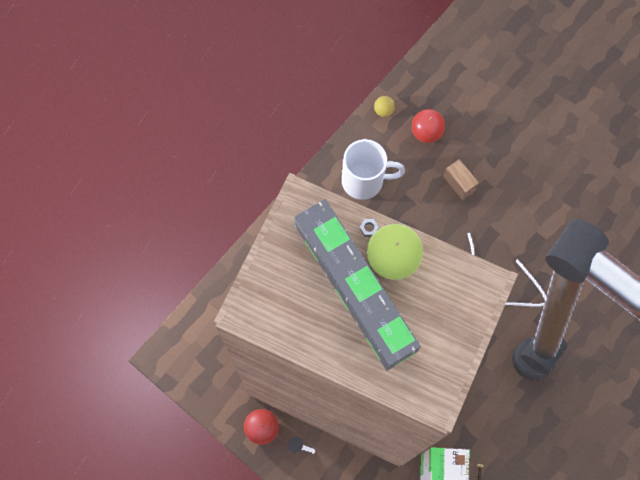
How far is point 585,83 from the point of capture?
1.886 m

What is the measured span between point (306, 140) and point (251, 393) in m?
1.263

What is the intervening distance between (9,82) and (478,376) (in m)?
1.786

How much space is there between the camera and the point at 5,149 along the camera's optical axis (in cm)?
277.4

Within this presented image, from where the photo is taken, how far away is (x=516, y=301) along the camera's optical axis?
5.772ft

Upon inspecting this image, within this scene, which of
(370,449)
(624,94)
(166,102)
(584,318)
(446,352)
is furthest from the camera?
(166,102)

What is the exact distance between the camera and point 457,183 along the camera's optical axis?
1781 millimetres

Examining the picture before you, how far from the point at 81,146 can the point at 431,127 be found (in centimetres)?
133.3

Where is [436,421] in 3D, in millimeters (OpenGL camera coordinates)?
(132, -205, -1084)

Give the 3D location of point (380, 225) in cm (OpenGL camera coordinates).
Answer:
(7.2, 1.7, -115.0)

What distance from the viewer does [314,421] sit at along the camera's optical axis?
1.613m

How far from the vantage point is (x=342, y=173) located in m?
1.791

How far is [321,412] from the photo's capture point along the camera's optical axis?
144.3 centimetres

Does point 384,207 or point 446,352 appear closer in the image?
point 446,352

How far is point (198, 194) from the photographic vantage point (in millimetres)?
2739

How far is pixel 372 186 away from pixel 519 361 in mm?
408

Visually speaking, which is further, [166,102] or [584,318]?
[166,102]
